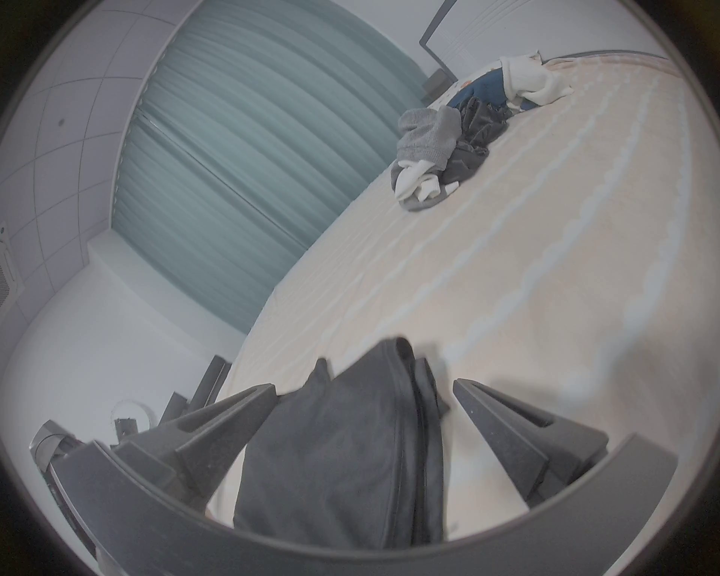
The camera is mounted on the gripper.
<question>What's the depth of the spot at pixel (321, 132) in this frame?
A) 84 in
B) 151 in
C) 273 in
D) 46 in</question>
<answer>D)</answer>
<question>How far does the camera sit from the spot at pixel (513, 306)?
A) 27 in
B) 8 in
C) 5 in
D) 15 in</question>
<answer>C)</answer>
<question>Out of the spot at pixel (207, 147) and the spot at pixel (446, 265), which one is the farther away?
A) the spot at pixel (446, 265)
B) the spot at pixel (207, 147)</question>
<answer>B)</answer>
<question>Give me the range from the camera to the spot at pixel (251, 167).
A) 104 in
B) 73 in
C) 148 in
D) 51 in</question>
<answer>D)</answer>
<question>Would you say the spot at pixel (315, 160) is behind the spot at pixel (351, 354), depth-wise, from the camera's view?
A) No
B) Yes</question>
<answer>B)</answer>
